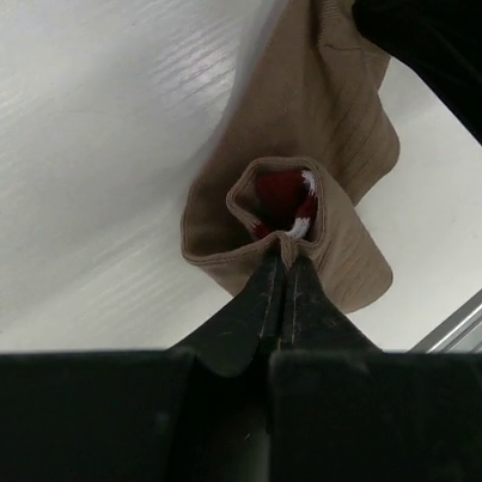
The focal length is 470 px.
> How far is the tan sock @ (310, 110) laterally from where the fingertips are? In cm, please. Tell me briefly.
For the tan sock @ (310, 110): 0.7 cm to the right.
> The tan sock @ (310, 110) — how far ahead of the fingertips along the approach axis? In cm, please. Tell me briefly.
Roughly 6.2 cm ahead of the tips.
